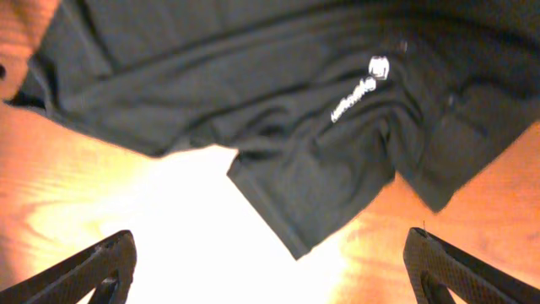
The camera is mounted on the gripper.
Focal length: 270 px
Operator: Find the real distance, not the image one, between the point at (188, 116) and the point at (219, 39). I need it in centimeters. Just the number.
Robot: 10.0
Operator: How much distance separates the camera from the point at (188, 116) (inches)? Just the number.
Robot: 13.4
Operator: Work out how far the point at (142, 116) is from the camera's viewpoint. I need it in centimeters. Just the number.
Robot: 34.5
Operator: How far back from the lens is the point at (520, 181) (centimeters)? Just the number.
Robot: 31.5
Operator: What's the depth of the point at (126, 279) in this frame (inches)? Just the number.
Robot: 3.5
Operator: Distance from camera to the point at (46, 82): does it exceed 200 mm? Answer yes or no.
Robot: Yes.
